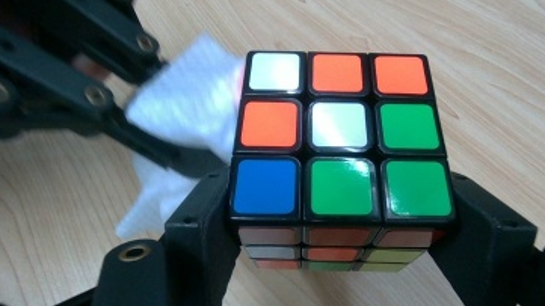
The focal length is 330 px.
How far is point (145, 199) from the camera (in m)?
0.128
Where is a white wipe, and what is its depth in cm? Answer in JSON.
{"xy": [183, 104], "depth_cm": 10.0}
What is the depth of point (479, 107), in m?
0.233
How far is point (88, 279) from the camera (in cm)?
17.2
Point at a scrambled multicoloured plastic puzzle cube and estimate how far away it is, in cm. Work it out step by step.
Location: (341, 202)
Endpoints: (233, 159), (448, 164)
Size in the image = √((448 − 233)² + (164 − 159)²) = 215 px
Real size ≈ 4.8 cm
Distance = focal length × real size ÷ size in the image = 330 × 4.8 ÷ 215 = 7.4 cm
